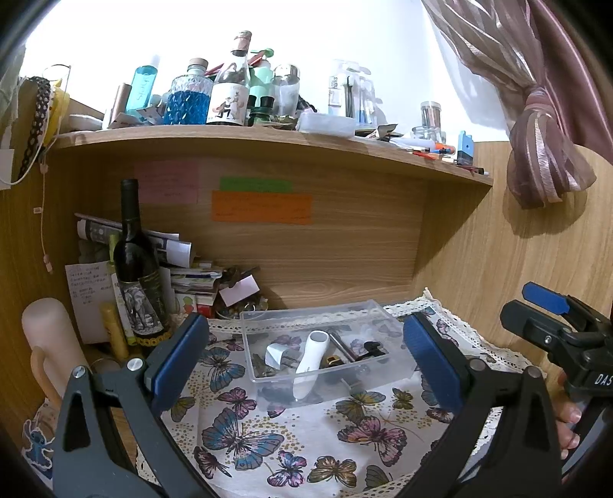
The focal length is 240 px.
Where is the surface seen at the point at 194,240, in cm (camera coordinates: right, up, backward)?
(-23.1, 1.5, -44.7)

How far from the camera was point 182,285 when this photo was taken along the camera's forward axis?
13.60 inches

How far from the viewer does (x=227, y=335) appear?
15.24 inches

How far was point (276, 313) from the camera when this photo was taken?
394 millimetres

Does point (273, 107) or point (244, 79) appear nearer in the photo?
point (244, 79)

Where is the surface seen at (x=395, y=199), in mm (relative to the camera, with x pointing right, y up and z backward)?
(222, 120, -547)

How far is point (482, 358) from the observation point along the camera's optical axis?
1.079ft

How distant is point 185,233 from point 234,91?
1.001 ft

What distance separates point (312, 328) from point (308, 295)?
10.6 cm

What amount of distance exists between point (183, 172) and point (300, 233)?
10.97 inches

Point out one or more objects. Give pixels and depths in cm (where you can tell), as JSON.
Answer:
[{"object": "metal rod", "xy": [343, 347], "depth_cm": 40.2}, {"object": "small white block", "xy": [277, 353], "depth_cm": 33.1}, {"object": "clear plastic bin", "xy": [375, 372]}]

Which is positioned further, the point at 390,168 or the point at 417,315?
the point at 390,168

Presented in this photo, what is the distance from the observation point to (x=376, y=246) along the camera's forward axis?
1.865ft

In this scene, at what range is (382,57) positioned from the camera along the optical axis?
452mm

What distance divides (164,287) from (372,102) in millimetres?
542

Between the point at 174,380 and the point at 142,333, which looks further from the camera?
the point at 142,333

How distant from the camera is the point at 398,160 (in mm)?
289

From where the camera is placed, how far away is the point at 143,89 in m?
0.25
